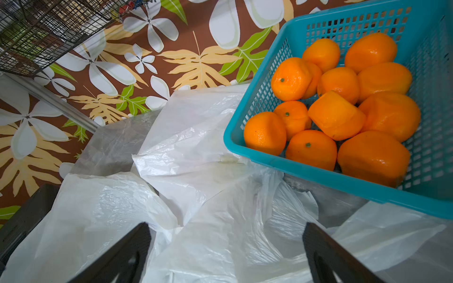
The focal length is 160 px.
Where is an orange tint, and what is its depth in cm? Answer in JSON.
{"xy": [291, 79], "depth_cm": 28.8}
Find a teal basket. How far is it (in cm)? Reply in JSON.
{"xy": [309, 27], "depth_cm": 36.2}
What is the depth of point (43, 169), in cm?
62.3
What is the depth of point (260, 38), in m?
0.428
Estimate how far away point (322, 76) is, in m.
0.298
